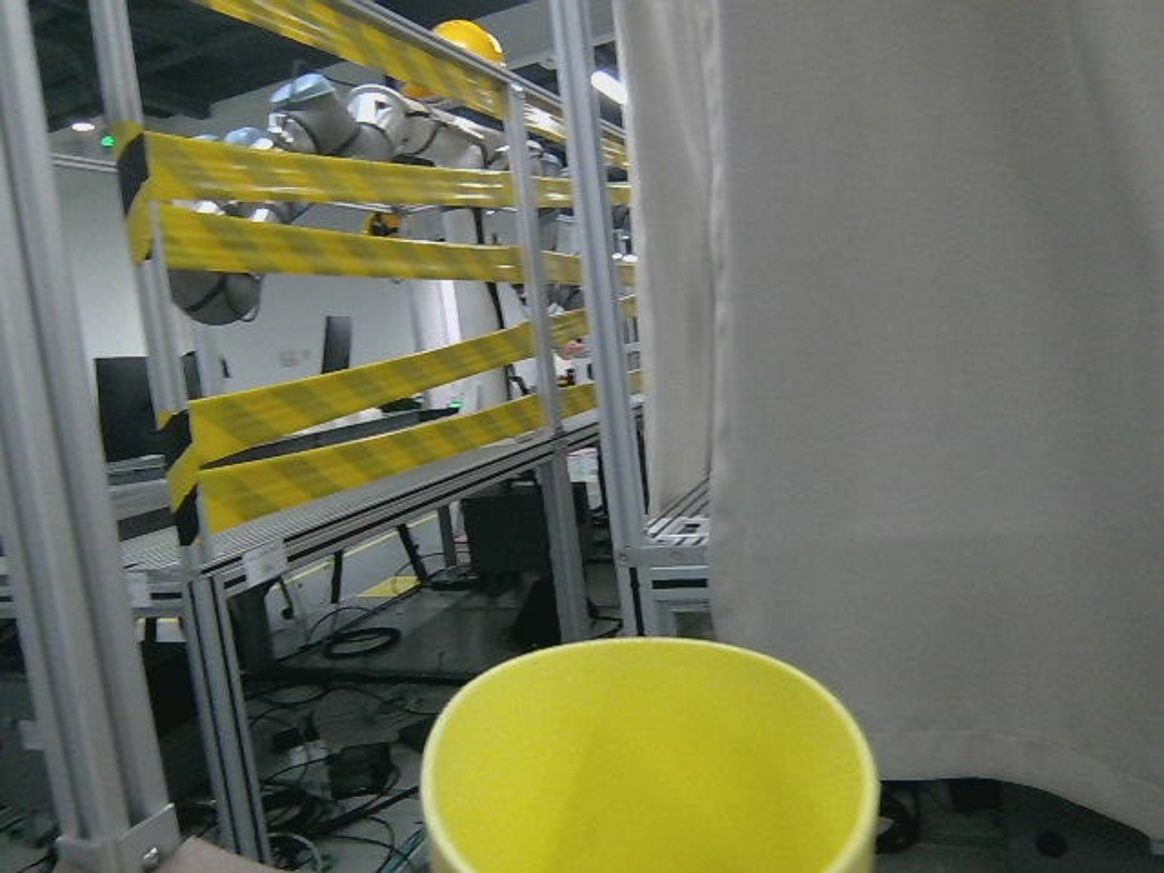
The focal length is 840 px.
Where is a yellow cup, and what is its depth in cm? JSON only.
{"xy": [766, 753], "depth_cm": 15.2}
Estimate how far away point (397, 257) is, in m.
1.673
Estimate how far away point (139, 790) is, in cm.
34.3
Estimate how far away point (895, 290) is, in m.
0.783
